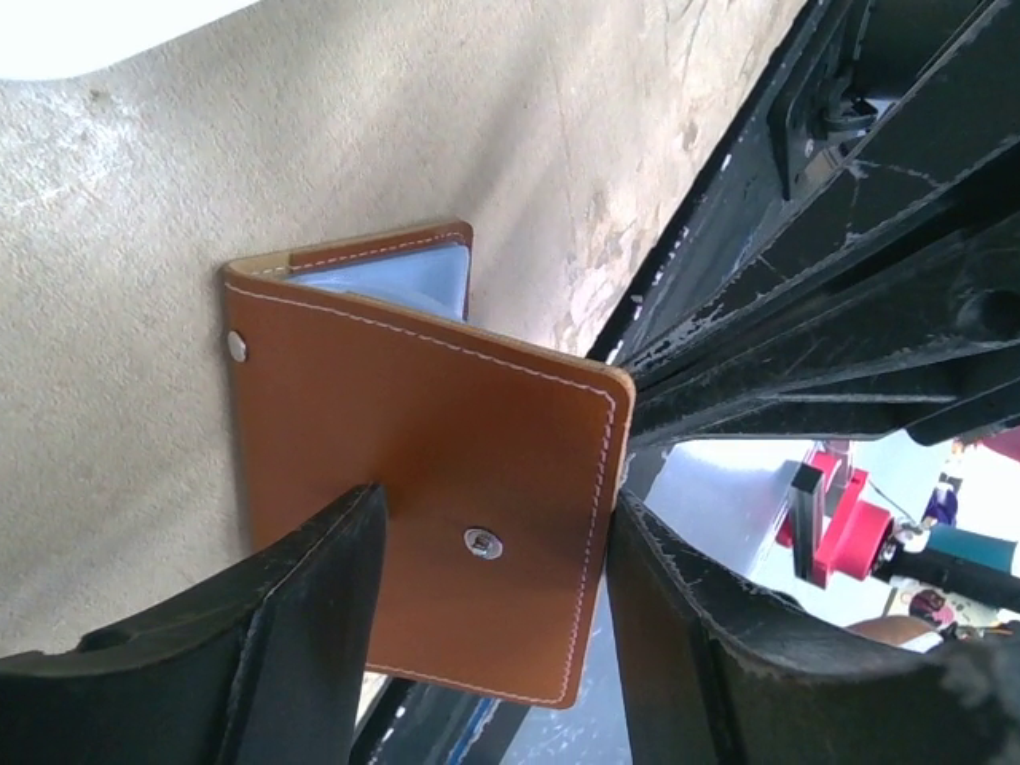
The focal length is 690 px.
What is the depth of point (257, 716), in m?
0.073
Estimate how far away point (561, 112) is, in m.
0.212
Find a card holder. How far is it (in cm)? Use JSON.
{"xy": [397, 399], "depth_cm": 13.2}
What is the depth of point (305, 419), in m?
0.141
